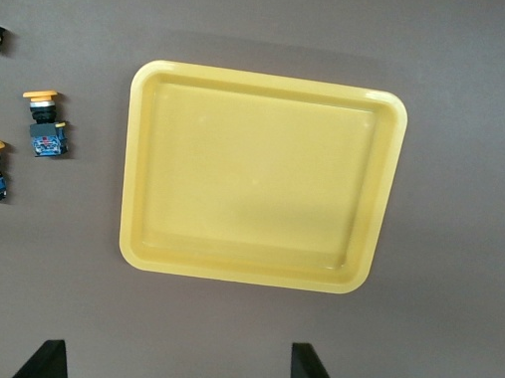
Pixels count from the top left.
the yellow tray real width - 332 millimeters.
camera depth of the yellow tray - 505 millimeters.
